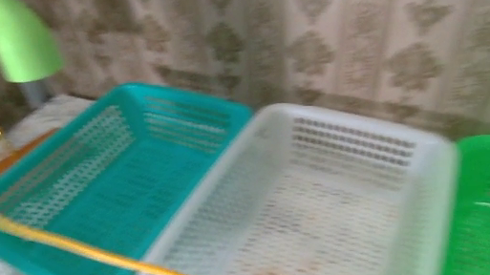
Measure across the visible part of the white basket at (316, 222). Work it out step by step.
True size ≈ 27.2 cm
Edges: (213, 166), (439, 271)
Size in pixels = √((439 - 213)² + (271 - 166)²) = 249 px
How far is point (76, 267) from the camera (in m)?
0.508
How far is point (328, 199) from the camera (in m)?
0.548
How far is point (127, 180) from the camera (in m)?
0.618
